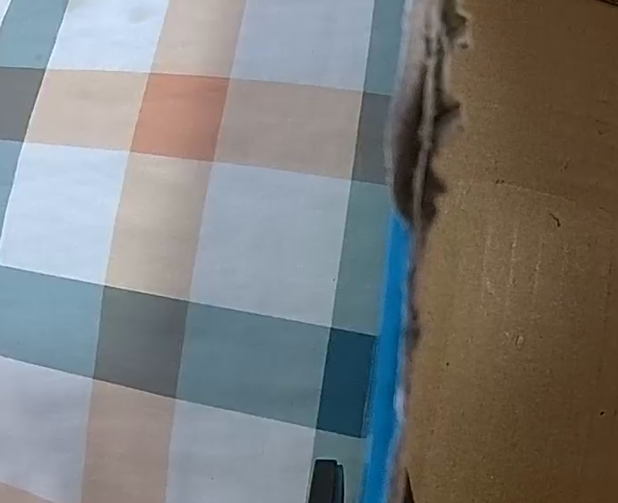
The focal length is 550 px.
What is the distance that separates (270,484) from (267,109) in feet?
0.38

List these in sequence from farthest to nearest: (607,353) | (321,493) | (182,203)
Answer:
(182,203)
(607,353)
(321,493)

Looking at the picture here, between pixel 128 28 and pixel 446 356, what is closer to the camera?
pixel 446 356

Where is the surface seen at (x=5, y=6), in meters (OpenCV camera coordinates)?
(-0.128, -0.107, 0.191)

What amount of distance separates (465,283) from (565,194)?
43mm

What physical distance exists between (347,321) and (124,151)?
0.09 meters

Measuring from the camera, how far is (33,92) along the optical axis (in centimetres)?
18.2

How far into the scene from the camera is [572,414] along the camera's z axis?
0.14 m

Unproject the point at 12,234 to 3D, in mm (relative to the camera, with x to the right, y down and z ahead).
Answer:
(-104, -9, 175)

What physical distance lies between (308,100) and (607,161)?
0.316 feet

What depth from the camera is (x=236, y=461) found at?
157 millimetres

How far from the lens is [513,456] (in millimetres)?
142

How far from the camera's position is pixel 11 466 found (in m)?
0.16

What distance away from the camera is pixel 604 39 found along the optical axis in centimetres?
16.0

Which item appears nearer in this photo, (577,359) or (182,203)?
(577,359)

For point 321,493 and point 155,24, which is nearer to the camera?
point 321,493

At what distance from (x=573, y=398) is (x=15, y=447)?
0.18 metres

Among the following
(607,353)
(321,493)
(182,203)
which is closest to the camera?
(321,493)

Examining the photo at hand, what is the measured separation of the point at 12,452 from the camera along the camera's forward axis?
16.4 centimetres

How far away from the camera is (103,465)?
0.16 metres

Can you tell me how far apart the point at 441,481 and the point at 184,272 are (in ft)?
0.32

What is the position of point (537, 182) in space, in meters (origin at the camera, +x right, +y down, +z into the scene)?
(0.068, -0.022, 0.154)

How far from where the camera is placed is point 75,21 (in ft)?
0.61
